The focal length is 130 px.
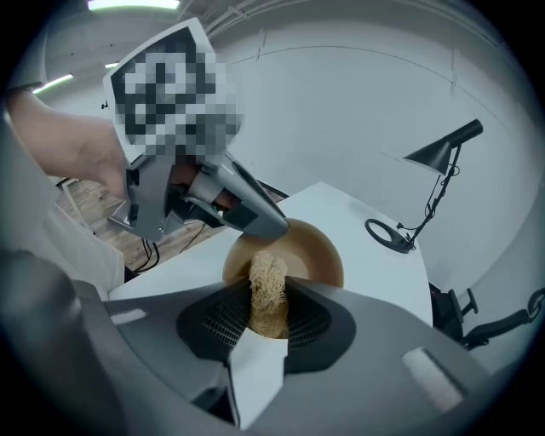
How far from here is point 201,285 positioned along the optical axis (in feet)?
0.616

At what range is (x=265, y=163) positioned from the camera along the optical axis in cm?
196.9

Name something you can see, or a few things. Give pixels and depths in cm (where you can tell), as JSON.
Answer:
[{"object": "black desk lamp", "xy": [438, 157]}, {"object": "tan wooden bowl", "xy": [303, 249], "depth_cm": 14.6}]

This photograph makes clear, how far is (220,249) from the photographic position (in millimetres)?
252

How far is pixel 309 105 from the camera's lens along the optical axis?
1.202 meters

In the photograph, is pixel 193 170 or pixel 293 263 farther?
pixel 293 263

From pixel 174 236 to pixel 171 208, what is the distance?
1496 millimetres

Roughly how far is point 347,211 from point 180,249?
4.649 feet

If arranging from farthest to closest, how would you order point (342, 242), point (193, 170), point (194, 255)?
point (342, 242)
point (194, 255)
point (193, 170)

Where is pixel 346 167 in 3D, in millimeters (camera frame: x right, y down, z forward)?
(837, -536, 1273)

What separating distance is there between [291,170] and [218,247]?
1682 mm

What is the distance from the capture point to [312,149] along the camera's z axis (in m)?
1.427

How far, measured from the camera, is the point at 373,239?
36.3 centimetres

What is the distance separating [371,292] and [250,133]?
2.345 metres

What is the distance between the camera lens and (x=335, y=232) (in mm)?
363

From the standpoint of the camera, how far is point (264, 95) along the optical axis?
1461 mm

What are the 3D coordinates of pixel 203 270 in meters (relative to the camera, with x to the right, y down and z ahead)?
(-0.125, 0.102, 0.211)
